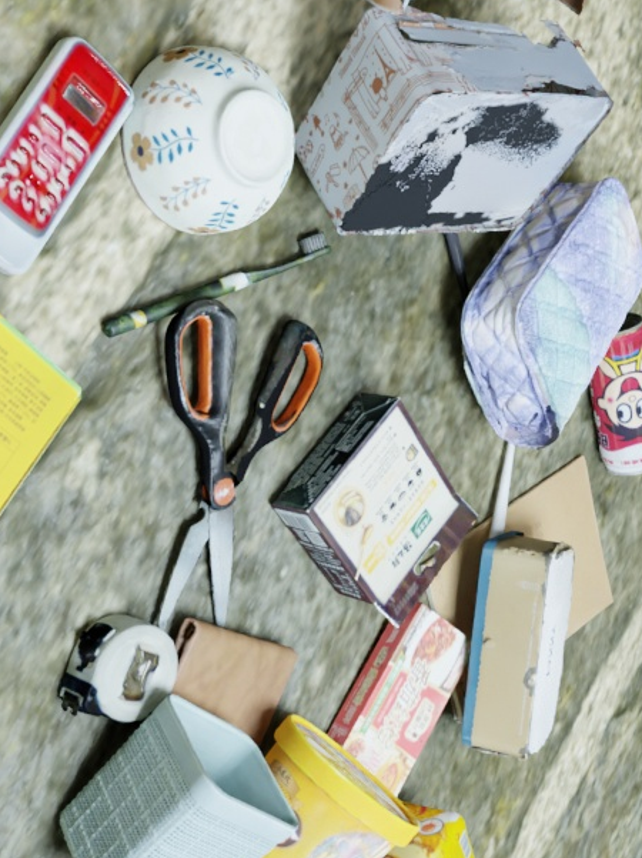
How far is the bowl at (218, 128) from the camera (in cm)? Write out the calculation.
Opposite edges: (207, 46), (207, 235)
Physical size ≈ 11.4 cm
Size in pixels = 235 - 46 = 189 px
Focal length ≈ 1310 px
Depth = focal length * physical size / size in pixels = 1310 * 11.4 / 189 = 79.0 cm
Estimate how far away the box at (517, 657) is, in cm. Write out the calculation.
Opposite edges: (531, 537), (505, 754)
Physical size ≈ 17.3 cm
Size in pixels = sqrt((531 - 505)^2 + (754 - 537)^2) = 219 px
Depth = focal length * physical size / size in pixels = 1310 * 17.3 / 219 = 103.5 cm
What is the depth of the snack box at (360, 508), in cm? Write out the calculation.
Opposite edges: (427, 445), (323, 575)
Physical size ≈ 12.0 cm
Size in pixels = sqrt((427 - 323)^2 + (575 - 445)^2) = 166 px
Depth = focal length * physical size / size in pixels = 1310 * 12.0 / 166 = 94.7 cm
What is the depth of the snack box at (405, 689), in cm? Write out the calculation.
Opposite edges: (442, 618), (362, 766)
Physical size ≈ 12.9 cm
Size in pixels = sqrt((442 - 362)^2 + (766 - 618)^2) = 168 px
Depth = focal length * physical size / size in pixels = 1310 * 12.9 / 168 = 100.6 cm
